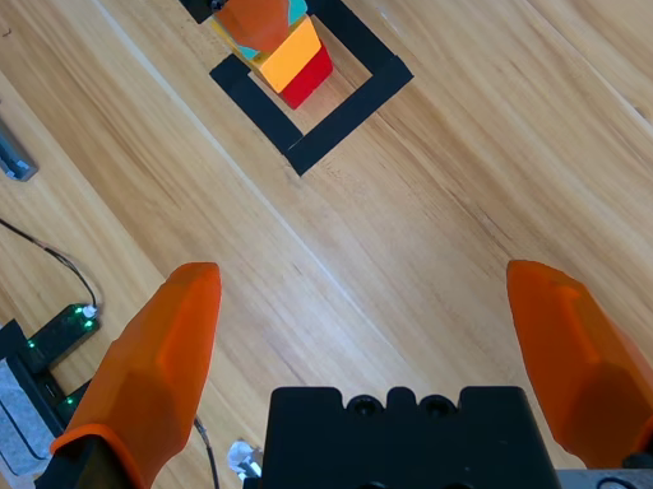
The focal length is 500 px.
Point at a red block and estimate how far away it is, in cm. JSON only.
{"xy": [316, 69], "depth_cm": 32.2}
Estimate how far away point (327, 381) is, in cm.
33.4
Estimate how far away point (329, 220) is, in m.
0.339
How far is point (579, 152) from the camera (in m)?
0.320
